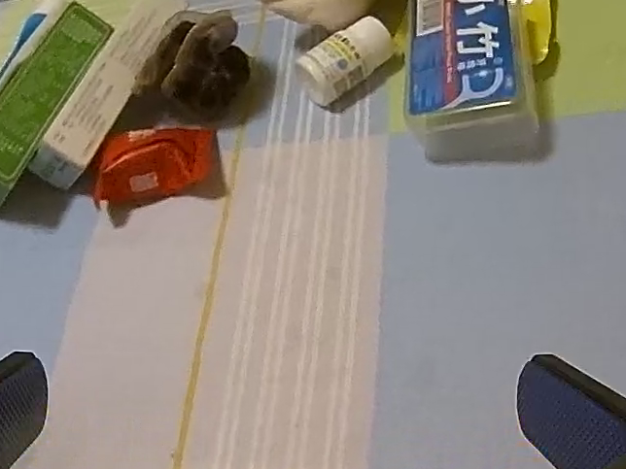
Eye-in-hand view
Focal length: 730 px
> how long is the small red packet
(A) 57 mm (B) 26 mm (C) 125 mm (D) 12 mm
(A) 57 mm
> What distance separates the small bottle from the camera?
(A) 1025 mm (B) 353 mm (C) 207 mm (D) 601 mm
(B) 353 mm
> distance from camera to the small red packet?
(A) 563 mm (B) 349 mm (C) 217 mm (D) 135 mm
(B) 349 mm
